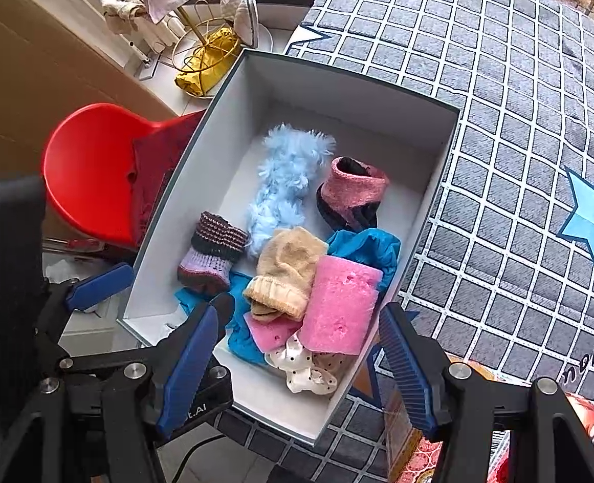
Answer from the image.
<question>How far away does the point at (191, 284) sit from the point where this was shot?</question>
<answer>It's roughly 28.5 centimetres from the lens.</answer>
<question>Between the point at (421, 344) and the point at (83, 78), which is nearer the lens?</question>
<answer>Pretty sure it's the point at (421, 344).</answer>
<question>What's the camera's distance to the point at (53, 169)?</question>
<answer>Maybe 48.4 centimetres.</answer>
